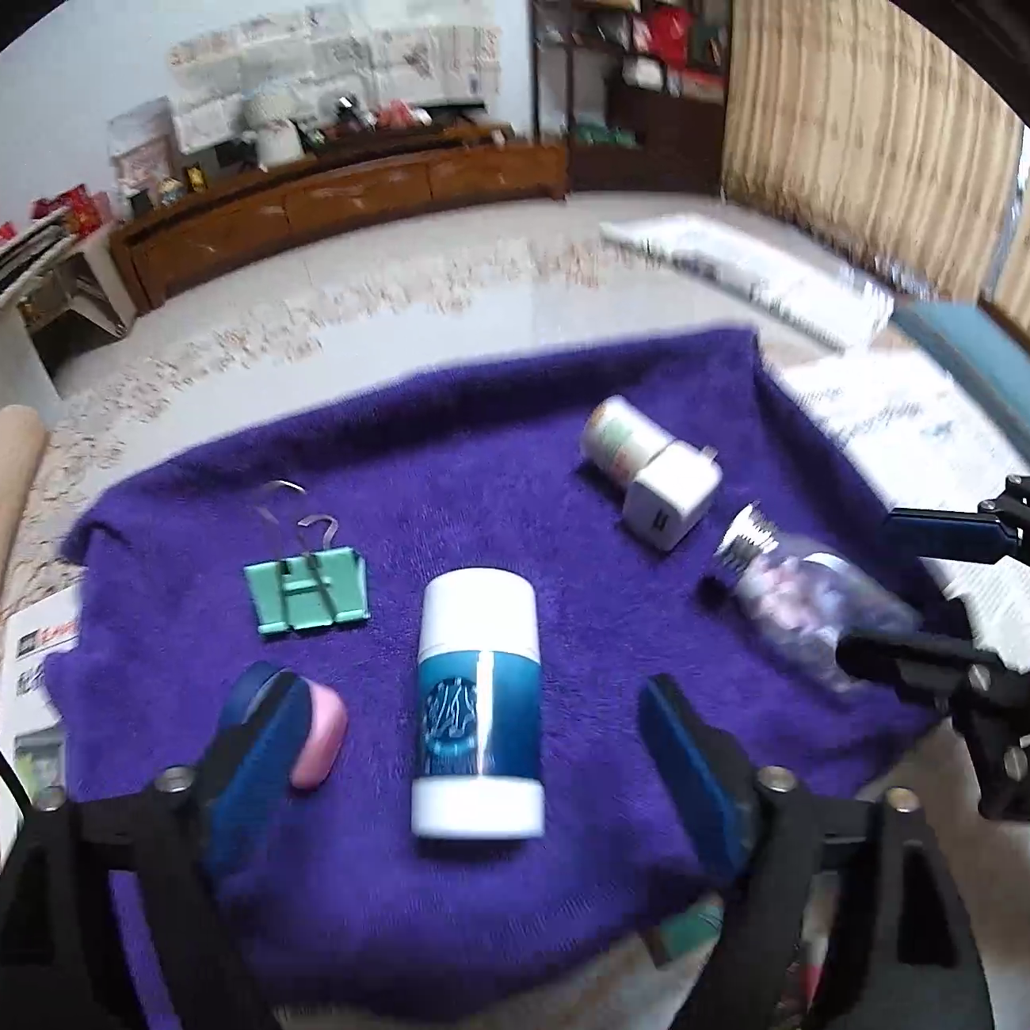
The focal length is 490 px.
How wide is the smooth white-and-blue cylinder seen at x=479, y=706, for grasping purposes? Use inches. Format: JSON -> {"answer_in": 1.3}
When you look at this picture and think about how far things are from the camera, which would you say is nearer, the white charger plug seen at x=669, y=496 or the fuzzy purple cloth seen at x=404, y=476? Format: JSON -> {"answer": "white charger plug"}
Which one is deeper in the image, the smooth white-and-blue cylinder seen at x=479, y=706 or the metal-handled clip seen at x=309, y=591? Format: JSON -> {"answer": "metal-handled clip"}
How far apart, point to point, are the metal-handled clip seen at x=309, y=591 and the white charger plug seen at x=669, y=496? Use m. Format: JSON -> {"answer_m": 0.133}
